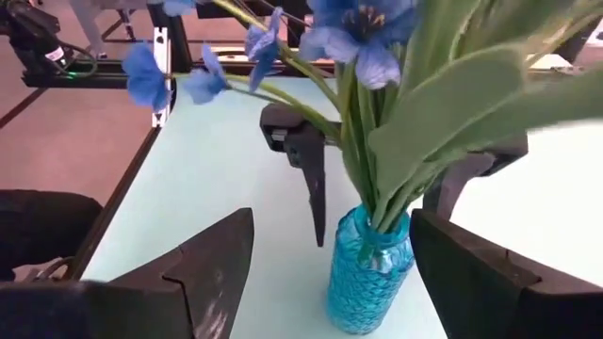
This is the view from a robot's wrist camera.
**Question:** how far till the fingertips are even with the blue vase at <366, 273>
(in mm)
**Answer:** I'd say 57 millimeters.

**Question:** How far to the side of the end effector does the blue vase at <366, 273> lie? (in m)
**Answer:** Roughly 0.03 meters to the right.

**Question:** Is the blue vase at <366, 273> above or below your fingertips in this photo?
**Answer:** In the photo, the blue vase at <366, 273> is below the fingertips.

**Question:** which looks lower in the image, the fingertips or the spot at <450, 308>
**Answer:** The spot at <450, 308> is lower in the image.

